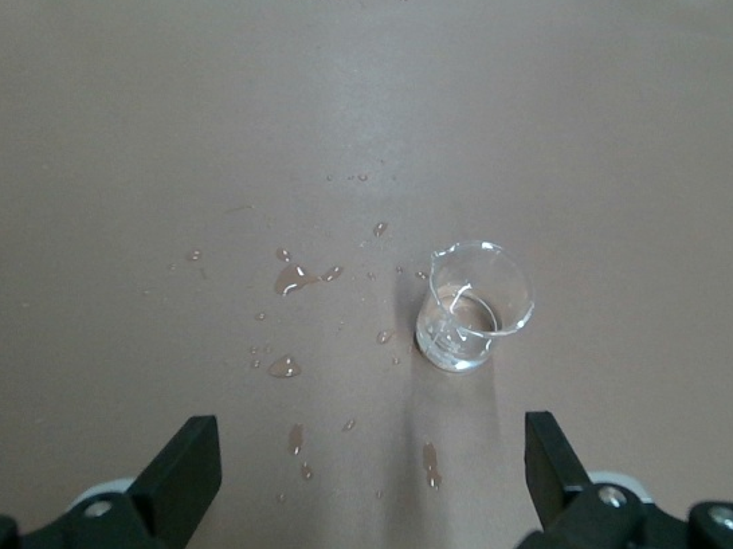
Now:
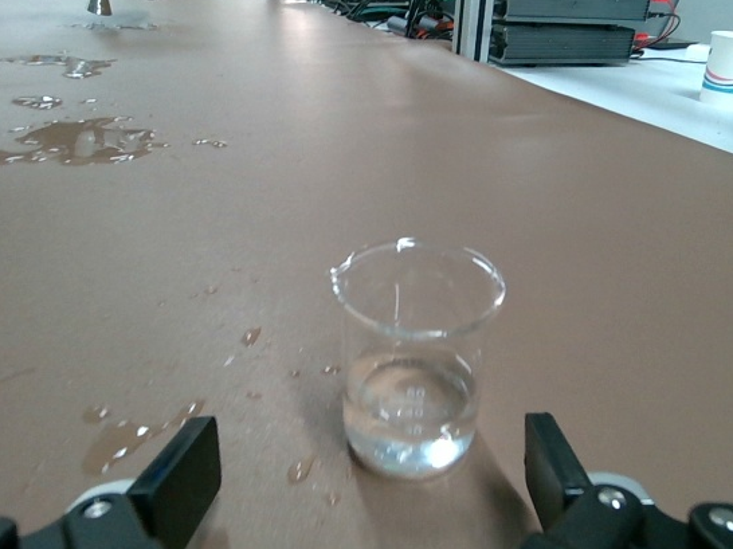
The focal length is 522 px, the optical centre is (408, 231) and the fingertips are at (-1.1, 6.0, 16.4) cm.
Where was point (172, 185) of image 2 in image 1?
[355, 44]
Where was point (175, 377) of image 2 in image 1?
[328, 244]
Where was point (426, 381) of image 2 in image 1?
[474, 314]
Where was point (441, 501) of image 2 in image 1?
[452, 386]
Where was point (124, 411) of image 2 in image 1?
[298, 257]
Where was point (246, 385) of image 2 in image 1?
[368, 266]
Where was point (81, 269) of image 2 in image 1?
[281, 124]
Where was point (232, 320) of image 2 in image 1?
[372, 210]
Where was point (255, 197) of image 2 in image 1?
[416, 81]
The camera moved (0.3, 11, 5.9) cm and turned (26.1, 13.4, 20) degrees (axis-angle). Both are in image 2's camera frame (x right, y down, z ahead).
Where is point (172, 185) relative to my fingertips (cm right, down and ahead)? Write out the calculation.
Match in image 1: (355, 44)
Lens distortion: small
Without the rotation = (355, 44) rotated by (-26.1, -13.4, -20) degrees = (211, 334)
Shift in y = 334 − 185 = 149 px
Pixels from centre = 334 − 231 = 103 px
Depth = (focal length × move down − pixels from centre × move ahead) ÷ shift = (522 × 11 − 103 × 5.9) ÷ 149 = (5742 − 607.7) ÷ 149 = 5134.3 ÷ 149 = 34.5 cm
Right of the camera ≈ -15.7 cm
Down from the camera ≈ -3.0 cm
From the fingertips = (right, down, depth) − fingertips = (-15.7, -3.0, 34.5) − (-1.1, 6.0, 16.4) = (-14.6, -9.0, 18.1) cm
Between the fingers? no
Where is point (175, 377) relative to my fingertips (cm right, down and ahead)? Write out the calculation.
Match in image 1: (328, 244)
Lens distortion: small
Without the rotation = (328, 244) rotated by (-26.1, -13.4, -20) degrees = (234, 569)
Shift in y = 569 − 377 = 192 px
Pixels from centre = 569 − 231 = 338 px
Depth = (focal length × move down − pixels from centre × move ahead) ÷ shift = (522 × 11 − 338 × 5.9) ÷ 192 = (5742 − 1994.2) ÷ 192 = 3747.8 ÷ 192 = 19.5 cm
Right of the camera = (x − centre x) × depth ÷ focal length = (175 − 408) × 19.5 ÷ 522 = -8.7 cm
Down from the camera = (y − centre y) × depth ÷ focal length = (377 − 231) × 19.5 ÷ 522 = 5.5 cm
From the fingertips = (right, down, depth) − fingertips = (-8.7, 5.5, 19.5) − (-1.1, 6.0, 16.4) = (-7.6, -0.5, 3.1) cm
Between the fingers? no
